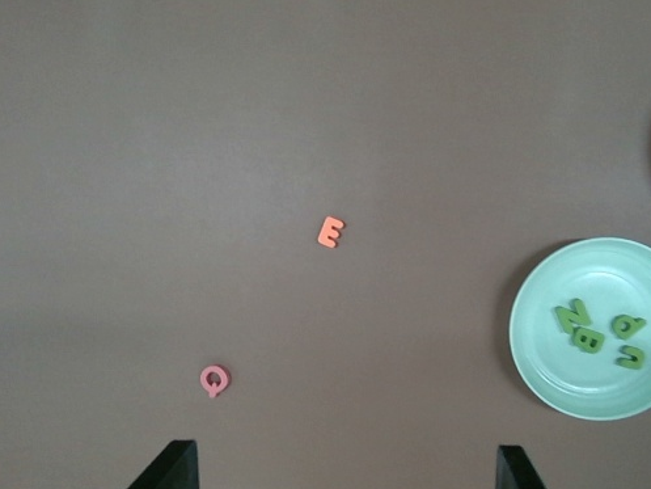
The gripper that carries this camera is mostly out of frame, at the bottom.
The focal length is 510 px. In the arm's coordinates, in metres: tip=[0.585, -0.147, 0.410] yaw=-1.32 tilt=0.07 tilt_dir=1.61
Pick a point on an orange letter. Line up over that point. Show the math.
Orange letter: at (330, 231)
Where the gripper would land: (395, 304)
Gap right in the image ≈ -0.071 m
Gap up in the image ≈ 0.084 m
Image right, in the arm's axes = (cos(yaw), sin(yaw)) = (cos(-1.32), sin(-1.32)) = (0.248, -0.969)
Image up, in the arm's axes = (-sin(yaw), cos(yaw)) = (0.969, 0.248)
Move = gap right × image right + gap up × image up = -0.071 × (0.248, -0.969) + 0.084 × (0.969, 0.248) = (0.064, 0.090) m
Goal = tip + move = (0.585, -0.147) + (0.064, 0.090) = (0.649, -0.057) m
Length of the move = √(0.064² + 0.090²) = 0.110 m
Lined up already (within 0.02 m)? 0.110 ≥ 0.02, so no
